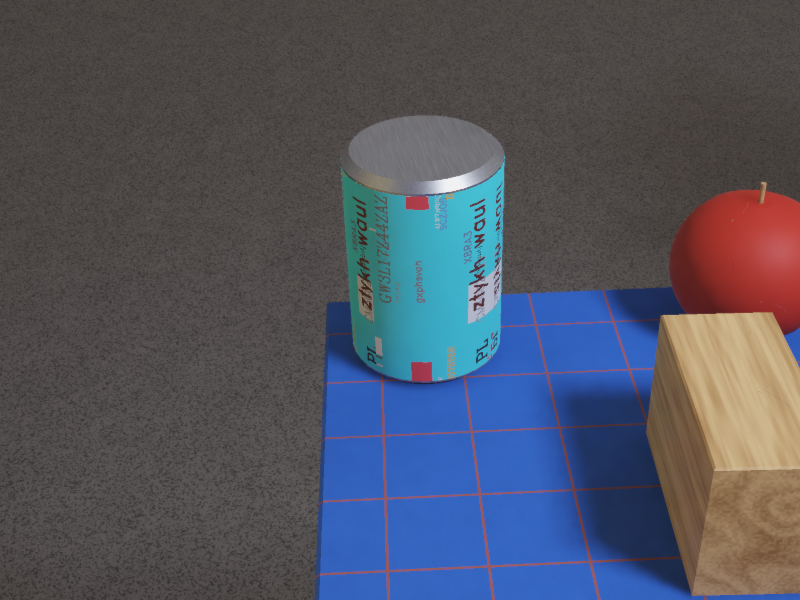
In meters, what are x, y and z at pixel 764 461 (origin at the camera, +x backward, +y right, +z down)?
(-0.380, 0.127, 0.056)

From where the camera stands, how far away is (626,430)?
494 mm

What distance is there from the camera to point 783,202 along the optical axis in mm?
520

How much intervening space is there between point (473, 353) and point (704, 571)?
0.16m

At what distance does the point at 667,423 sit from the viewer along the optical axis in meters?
0.45

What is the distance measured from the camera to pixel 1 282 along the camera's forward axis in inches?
89.84

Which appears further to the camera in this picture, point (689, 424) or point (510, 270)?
point (510, 270)

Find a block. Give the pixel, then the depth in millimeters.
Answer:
(729, 450), 385 millimeters

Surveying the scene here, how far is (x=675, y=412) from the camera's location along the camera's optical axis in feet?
1.42

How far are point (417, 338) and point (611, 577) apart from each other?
0.467 ft

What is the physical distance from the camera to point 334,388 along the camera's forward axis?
526 mm

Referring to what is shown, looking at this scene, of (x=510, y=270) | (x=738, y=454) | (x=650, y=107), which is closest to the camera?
(x=738, y=454)

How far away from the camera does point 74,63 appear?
128.75 inches

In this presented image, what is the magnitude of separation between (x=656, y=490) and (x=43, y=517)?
144.3 centimetres

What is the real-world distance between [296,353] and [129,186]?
2.678ft

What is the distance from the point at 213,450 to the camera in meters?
1.83

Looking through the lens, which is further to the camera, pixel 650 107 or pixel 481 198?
pixel 650 107

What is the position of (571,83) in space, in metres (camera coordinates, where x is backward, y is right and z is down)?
(-3.030, 0.475, -0.600)
